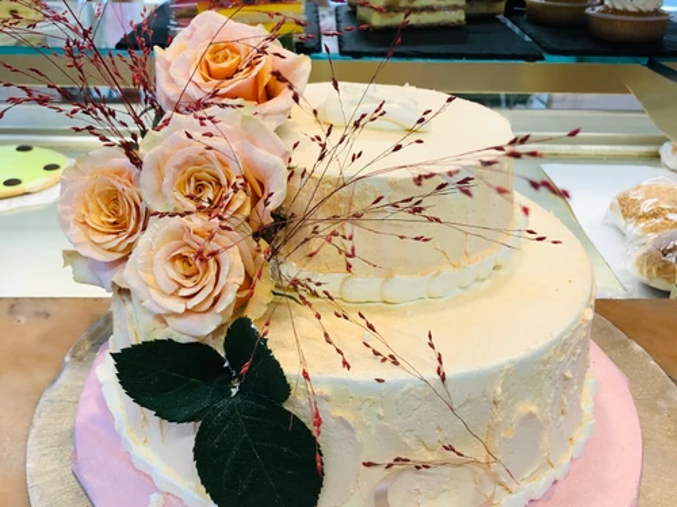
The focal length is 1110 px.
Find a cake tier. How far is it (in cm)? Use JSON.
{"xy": [394, 184], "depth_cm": 54.1}
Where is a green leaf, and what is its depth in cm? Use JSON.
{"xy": [173, 377], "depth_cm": 53.0}
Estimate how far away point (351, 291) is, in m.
0.559
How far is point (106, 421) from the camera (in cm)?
63.4
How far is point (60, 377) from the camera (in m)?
0.684
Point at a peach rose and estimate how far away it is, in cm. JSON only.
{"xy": [229, 68], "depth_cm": 55.0}
